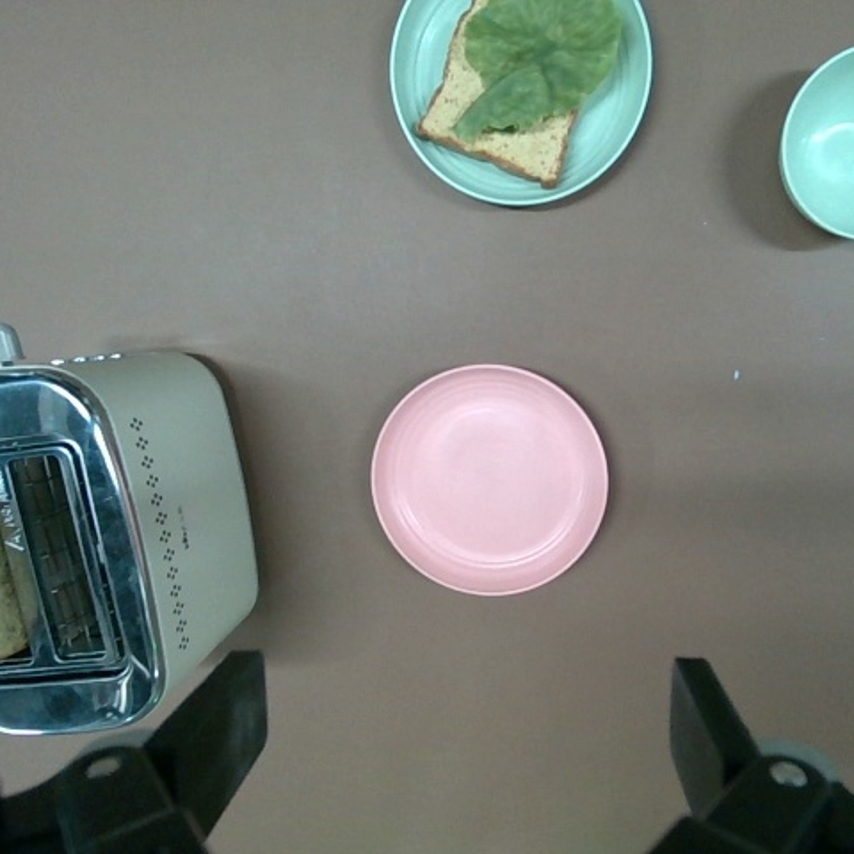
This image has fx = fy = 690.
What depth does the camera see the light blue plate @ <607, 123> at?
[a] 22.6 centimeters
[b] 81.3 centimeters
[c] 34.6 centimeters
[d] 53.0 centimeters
d
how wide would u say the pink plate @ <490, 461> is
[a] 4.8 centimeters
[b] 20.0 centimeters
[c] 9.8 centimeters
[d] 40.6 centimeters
b
